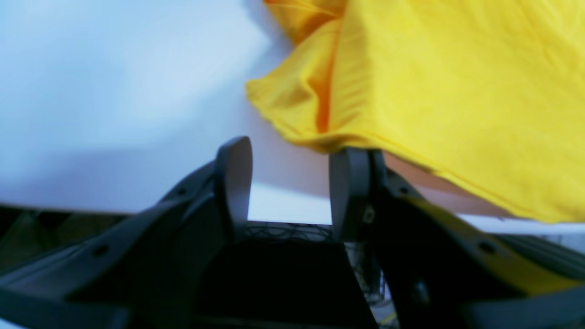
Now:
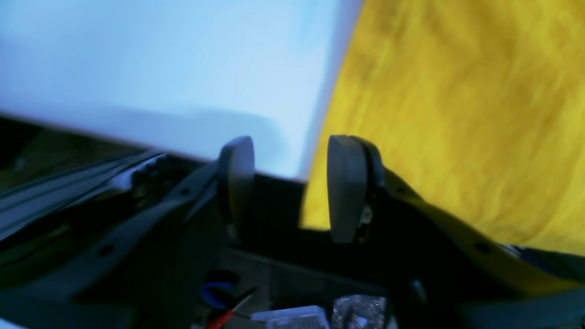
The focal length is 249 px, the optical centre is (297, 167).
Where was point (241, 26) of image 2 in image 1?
[157, 118]
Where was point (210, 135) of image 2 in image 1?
[142, 198]
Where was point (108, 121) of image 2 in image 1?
[59, 201]
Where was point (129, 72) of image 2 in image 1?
[77, 160]
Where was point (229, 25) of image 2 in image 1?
[149, 119]
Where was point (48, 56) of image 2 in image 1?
[12, 157]
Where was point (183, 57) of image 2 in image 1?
[117, 144]
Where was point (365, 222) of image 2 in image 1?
on the gripper
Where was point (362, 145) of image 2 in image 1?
on the gripper
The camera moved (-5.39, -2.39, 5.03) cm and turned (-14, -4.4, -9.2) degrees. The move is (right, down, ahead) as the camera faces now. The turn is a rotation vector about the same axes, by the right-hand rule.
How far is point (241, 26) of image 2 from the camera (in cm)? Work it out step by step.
Same point in image 1: (157, 118)
Lens distortion: small
Corrected for the turn = (157, 118) rotated by (14, 4.4, 9.2) degrees = (185, 32)
Shift in x = 185 - 241 = -56 px
Pixels from centre = 185 - 297 = -112 px
Depth = (focal length * move right - pixels from centre * move ahead) / shift = (249 * (-5.39) - (-112) * 5.03) / (-56) = (-1342.11 - (-563.36)) / (-56) = -778.75 / (-56) = 13.9 cm
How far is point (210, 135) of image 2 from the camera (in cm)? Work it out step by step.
Same point in image 1: (142, 198)
Lens distortion: small
Corrected for the turn = (142, 198) rotated by (14, 4.4, 9.2) degrees = (168, 114)
Shift in x = 168 - 210 = -42 px
Pixels from centre = 168 - 297 = -129 px
Depth = (focal length * move right - pixels from centre * move ahead) / shift = (249 * (-5.39) - (-129) * 5.03) / (-42) = (-1342.11 - (-648.87)) / (-42) = -693.24 / (-42) = 16.5 cm
